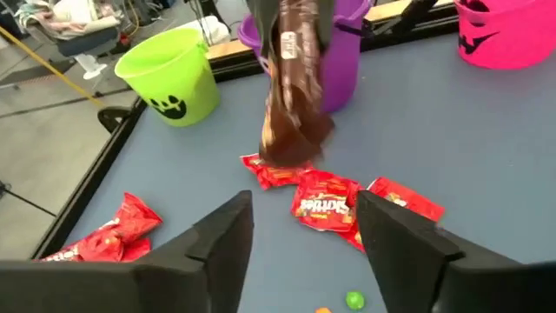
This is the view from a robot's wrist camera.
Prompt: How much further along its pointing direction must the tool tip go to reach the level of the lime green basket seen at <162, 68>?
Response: Along the tool axis, the lime green basket seen at <162, 68> sits beyond the tool tip by 32.7 centimeters.

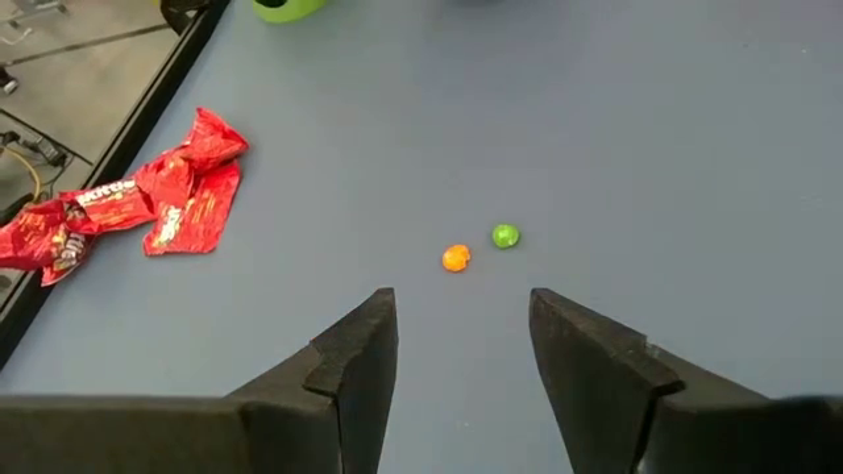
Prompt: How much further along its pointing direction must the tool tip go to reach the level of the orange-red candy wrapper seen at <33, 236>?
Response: Along the tool axis, the orange-red candy wrapper seen at <33, 236> sits beyond the tool tip by 21.2 centimeters.

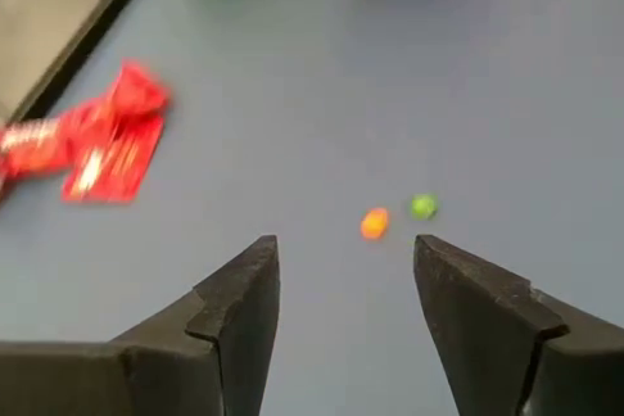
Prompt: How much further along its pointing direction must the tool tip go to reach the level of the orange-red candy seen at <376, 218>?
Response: Along the tool axis, the orange-red candy seen at <376, 218> sits beyond the tool tip by 13.8 centimeters.

